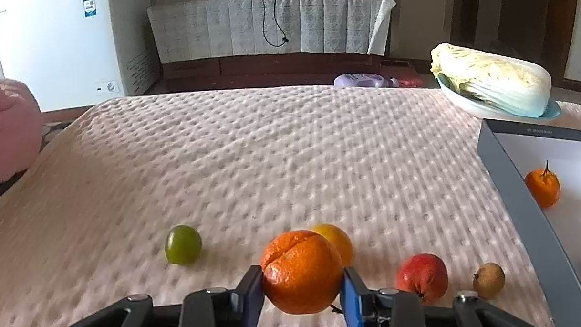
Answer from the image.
If sunlight bounced off a mirror at the little green fruit @ 182,244 and landed on the red pear-ish fruit @ 423,277, which way in the frame would the reflected light travel, left or right? right
Which way does the red pear-ish fruit @ 423,277 travel if it's shoved inward, toward the photo's middle, right or left? left
After trading the spots of the big wrinkly orange @ 302,272 and the little green fruit @ 182,244, which way would the big wrinkly orange @ 302,272 have moved in the picture, left or right? left
Suppose a sound pulse were emitted from the camera. Which would it hit sooner, the little green fruit @ 182,244 or the big wrinkly orange @ 302,272? the big wrinkly orange
Judging sizes from this photo as if everything were the same distance away, would you underestimate or overestimate the size of the little green fruit @ 182,244 relative to the big wrinkly orange @ 302,272? underestimate
